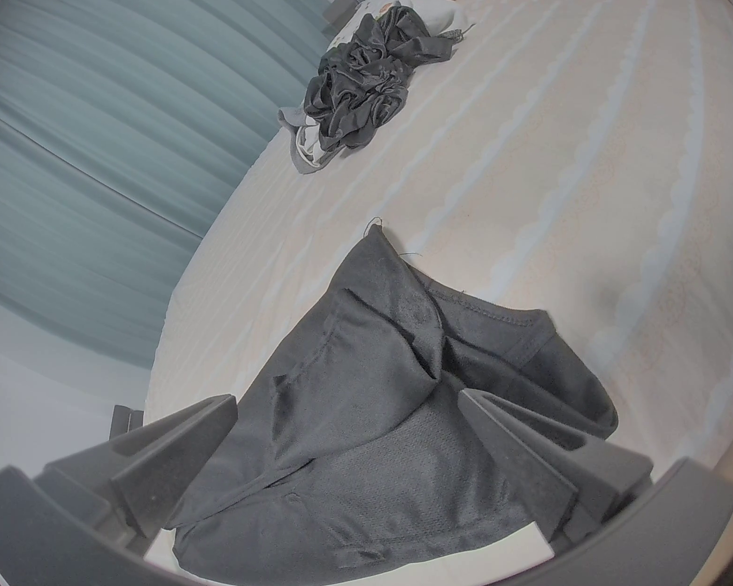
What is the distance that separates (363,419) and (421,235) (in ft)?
0.49

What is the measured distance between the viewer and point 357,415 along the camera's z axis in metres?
0.16

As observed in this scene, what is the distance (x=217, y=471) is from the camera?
236 mm

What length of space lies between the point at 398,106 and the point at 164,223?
5.422ft

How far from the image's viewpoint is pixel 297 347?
227mm

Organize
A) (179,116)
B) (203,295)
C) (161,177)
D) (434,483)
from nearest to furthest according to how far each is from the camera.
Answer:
(434,483), (203,295), (179,116), (161,177)

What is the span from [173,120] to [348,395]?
1.65m

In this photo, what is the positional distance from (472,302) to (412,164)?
17.2 cm

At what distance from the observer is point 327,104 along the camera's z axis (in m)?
0.31

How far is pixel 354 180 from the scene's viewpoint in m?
0.31

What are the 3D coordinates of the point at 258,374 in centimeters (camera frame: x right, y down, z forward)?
(-12.3, 9.6, 25.7)

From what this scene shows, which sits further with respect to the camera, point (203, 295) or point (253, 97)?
point (253, 97)

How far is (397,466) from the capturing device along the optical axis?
0.13 m

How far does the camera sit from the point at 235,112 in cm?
104.8

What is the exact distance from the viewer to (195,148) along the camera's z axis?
106.7 cm

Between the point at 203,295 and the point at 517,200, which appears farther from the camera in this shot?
the point at 203,295

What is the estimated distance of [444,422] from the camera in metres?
0.12

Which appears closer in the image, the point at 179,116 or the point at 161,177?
the point at 179,116

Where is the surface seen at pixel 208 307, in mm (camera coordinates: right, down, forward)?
(-397, 41, 540)

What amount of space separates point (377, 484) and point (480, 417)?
0.304 ft

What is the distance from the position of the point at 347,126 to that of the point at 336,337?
302mm

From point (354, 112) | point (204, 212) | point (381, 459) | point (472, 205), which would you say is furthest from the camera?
point (204, 212)

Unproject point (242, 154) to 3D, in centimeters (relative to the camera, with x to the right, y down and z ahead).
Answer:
(-73.8, -83.4, 122.0)
